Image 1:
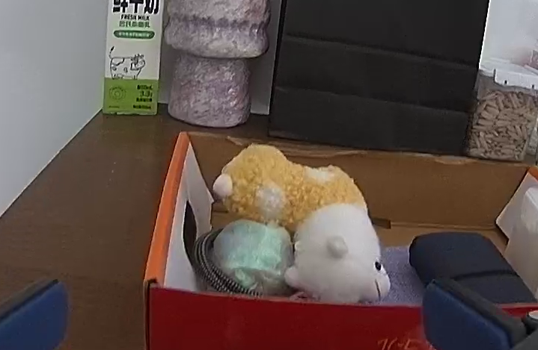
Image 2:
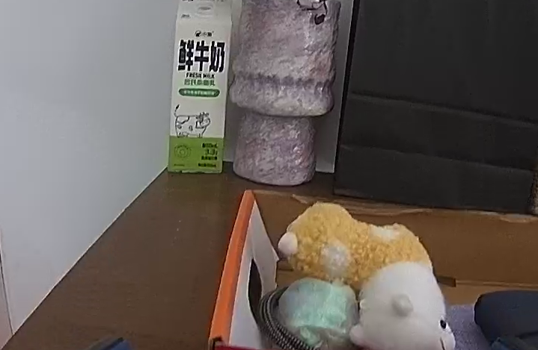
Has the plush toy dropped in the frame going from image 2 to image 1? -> No
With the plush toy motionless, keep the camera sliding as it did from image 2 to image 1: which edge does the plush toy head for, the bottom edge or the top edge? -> The top edge
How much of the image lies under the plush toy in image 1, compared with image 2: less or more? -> More
